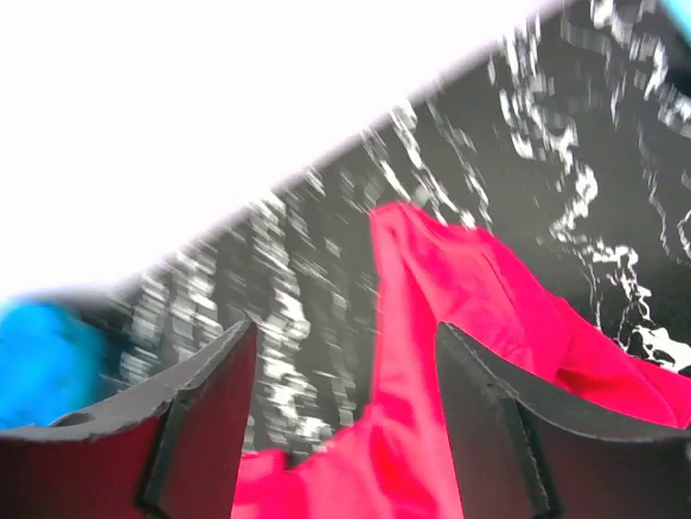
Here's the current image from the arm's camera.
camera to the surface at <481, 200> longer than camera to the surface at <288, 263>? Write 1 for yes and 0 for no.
0
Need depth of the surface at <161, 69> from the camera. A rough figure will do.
45 centimetres
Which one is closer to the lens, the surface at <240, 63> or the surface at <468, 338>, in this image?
The surface at <468, 338>
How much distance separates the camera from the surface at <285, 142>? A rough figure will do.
57 centimetres
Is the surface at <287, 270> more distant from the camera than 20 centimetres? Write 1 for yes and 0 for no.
1
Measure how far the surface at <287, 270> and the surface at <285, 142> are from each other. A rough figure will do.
15 centimetres
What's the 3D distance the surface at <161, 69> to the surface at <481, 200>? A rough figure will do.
33 centimetres
